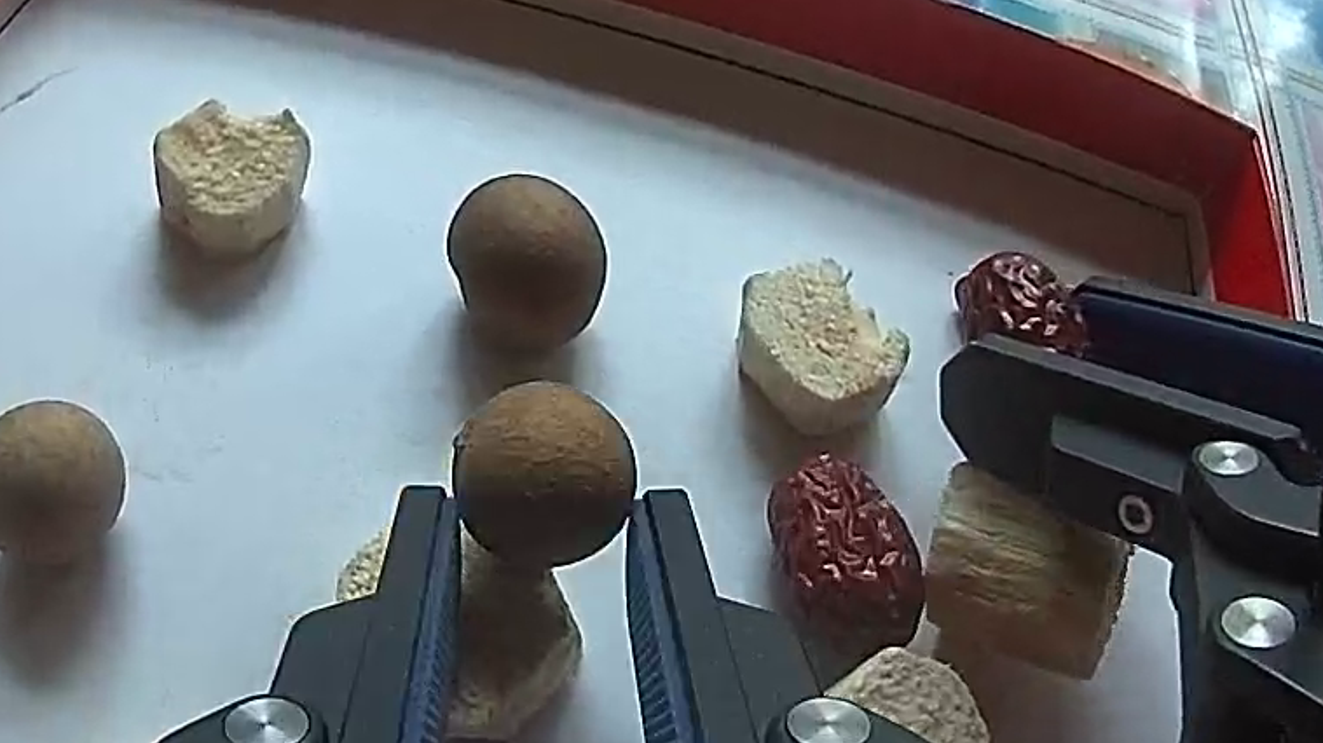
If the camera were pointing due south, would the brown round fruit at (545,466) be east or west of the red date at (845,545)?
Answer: East.
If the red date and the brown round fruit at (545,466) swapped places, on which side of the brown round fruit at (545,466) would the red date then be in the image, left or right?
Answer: Left.
